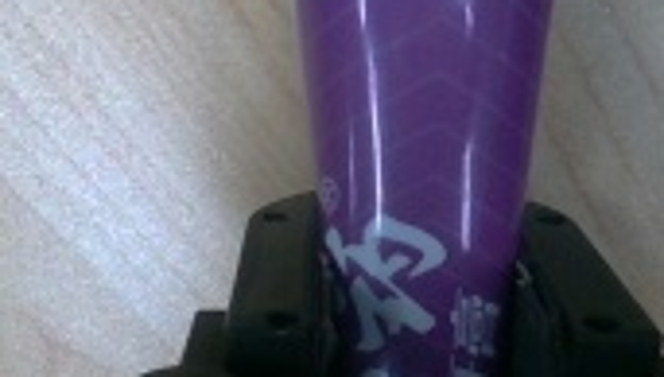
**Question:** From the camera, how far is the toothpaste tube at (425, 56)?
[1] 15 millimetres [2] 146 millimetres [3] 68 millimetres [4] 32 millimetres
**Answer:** [3]

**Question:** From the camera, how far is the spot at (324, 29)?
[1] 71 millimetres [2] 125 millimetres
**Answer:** [1]

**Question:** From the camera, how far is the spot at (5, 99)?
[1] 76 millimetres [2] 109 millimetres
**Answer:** [2]

